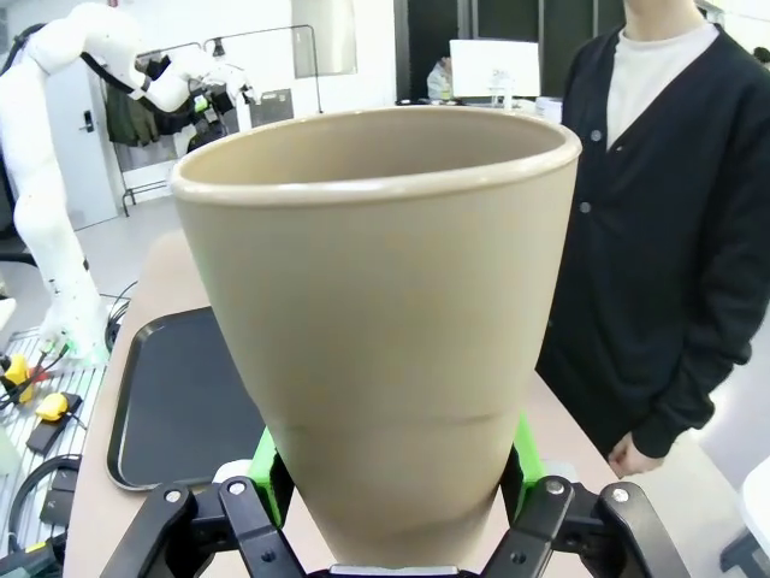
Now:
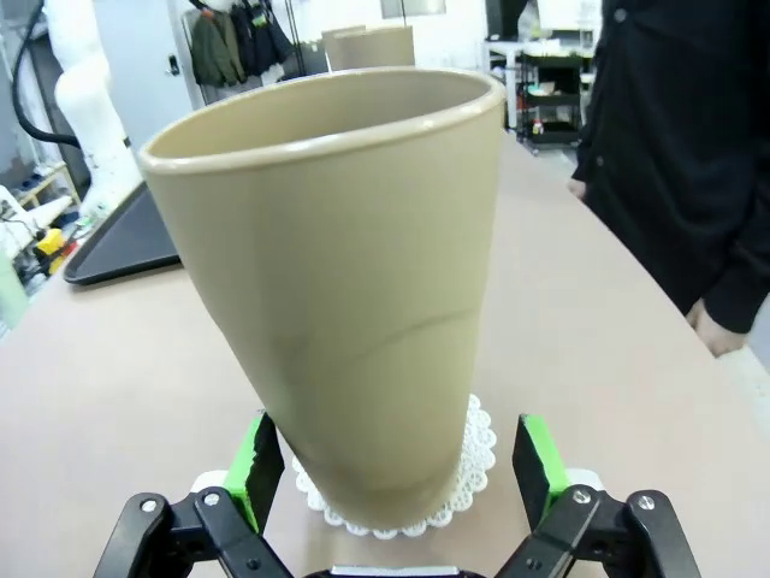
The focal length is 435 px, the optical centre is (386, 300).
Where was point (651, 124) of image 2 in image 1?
[600, 307]
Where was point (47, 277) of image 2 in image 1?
[18, 406]
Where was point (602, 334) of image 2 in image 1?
hidden
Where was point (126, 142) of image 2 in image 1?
[85, 265]
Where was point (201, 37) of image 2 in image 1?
[117, 94]
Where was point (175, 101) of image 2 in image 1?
[90, 161]
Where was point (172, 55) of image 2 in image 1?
[87, 111]
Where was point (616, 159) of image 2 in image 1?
[566, 325]
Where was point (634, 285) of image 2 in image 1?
[597, 480]
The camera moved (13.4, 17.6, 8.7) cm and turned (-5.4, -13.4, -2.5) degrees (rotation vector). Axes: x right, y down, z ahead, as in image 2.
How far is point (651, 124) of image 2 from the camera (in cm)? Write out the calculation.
In image 1: (600, 307)
Lens distortion: too large to triangulate
Depth ~ 40.2 cm
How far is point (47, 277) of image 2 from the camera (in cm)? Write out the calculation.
In image 1: (18, 406)
Lens distortion: too large to triangulate
Depth ~ 76.6 cm
